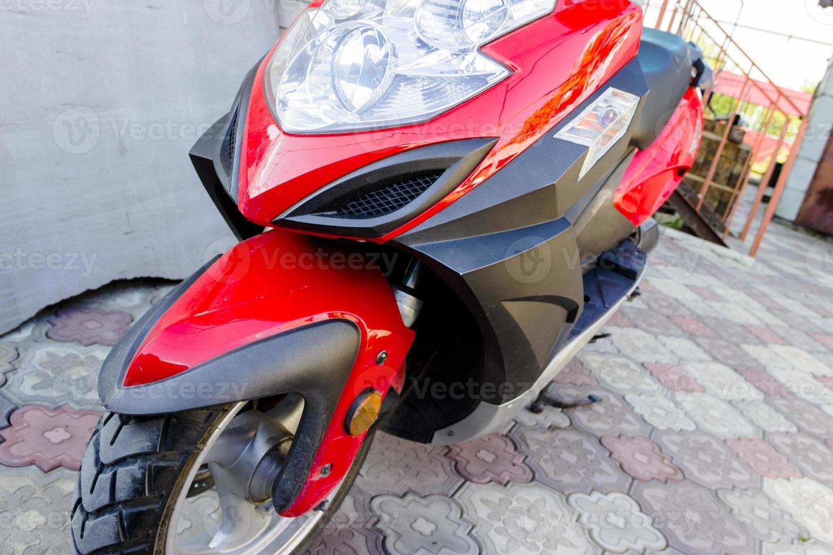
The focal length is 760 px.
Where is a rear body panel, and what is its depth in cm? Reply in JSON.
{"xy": [662, 162], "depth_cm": 125.6}
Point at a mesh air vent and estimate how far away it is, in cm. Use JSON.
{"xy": [383, 197], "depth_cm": 73.4}
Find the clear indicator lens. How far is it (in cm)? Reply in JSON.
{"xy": [602, 125], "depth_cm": 86.0}
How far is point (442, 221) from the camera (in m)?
0.736
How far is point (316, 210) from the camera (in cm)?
72.1
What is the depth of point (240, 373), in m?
0.693
